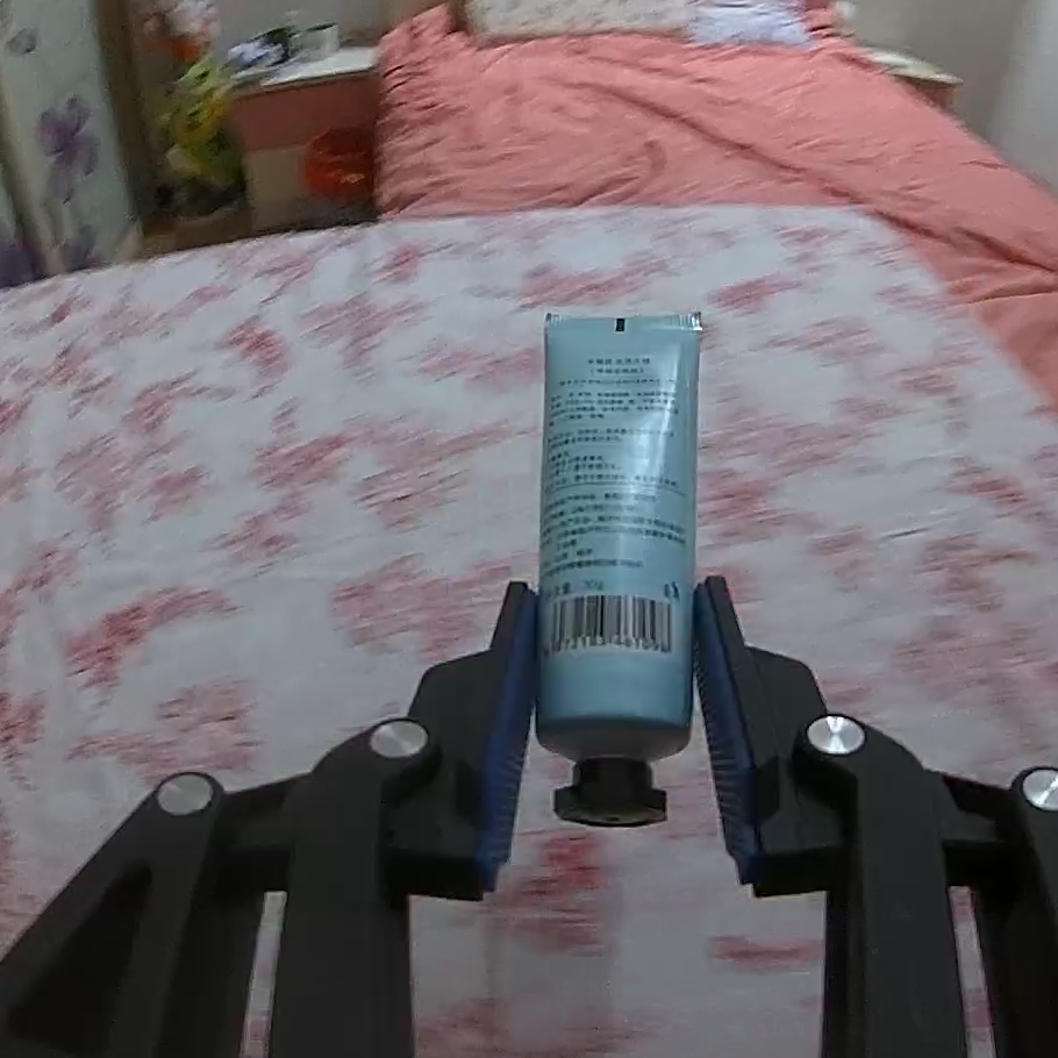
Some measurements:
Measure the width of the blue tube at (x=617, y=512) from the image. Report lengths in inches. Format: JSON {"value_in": 1.0}
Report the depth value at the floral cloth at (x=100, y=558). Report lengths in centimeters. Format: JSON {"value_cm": 22.1}
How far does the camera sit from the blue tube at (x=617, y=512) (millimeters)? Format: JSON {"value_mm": 119}
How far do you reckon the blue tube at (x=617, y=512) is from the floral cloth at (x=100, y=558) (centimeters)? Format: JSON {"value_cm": 22.8}
